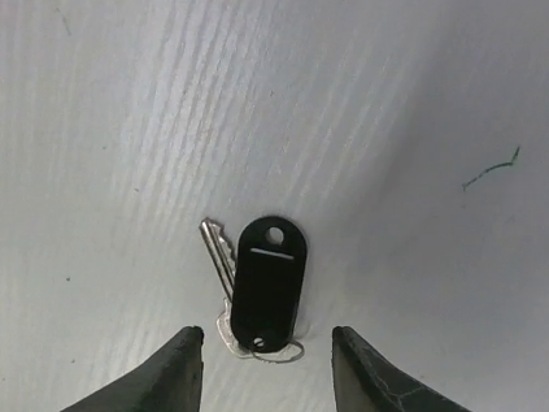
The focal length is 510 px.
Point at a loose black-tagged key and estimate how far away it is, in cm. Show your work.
Position in the image: (265, 276)
Endpoints: (233, 280), (301, 288)
Size in pixels = √((301 − 233)² + (288 − 280)²) = 68 px
Real size ≈ 2.2 cm
Depth = focal length × real size ÷ size in pixels = 510 × 2.2 ÷ 68 = 16.5 cm
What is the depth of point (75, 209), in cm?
17.2
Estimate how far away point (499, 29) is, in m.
0.119
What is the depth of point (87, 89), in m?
0.151
